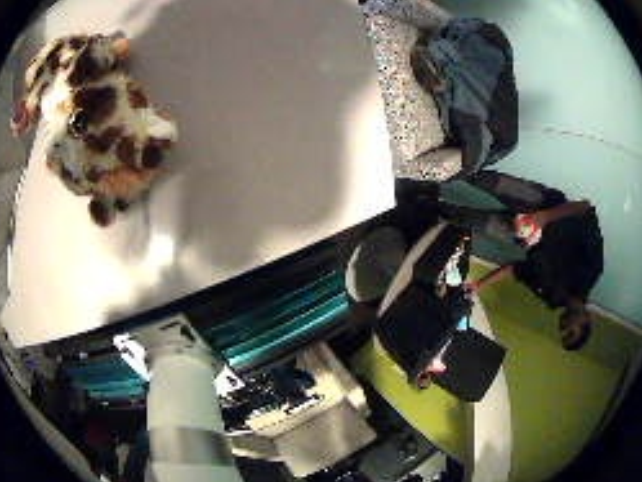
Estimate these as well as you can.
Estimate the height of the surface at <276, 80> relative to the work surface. It's 0.0 cm up.
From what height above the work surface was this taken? It's 18.3 cm up.
